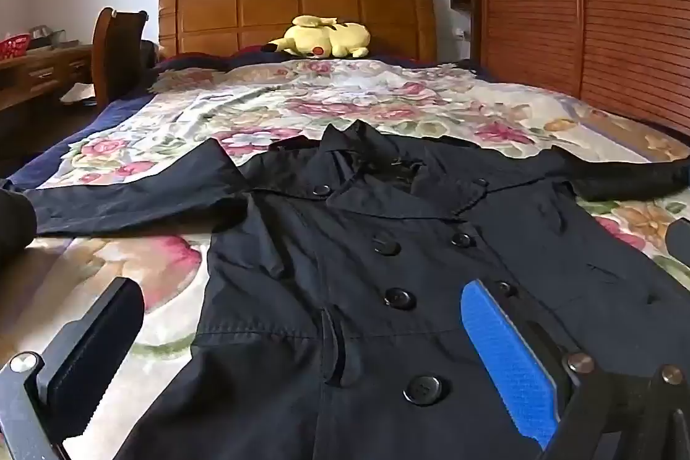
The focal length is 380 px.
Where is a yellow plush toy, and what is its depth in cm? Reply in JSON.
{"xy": [319, 38], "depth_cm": 157.2}
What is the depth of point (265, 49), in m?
1.511
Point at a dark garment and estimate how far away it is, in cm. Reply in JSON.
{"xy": [288, 440], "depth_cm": 16.1}
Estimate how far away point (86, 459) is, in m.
0.139
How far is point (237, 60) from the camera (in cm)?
153.9
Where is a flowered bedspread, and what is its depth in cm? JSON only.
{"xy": [450, 110], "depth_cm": 92.8}
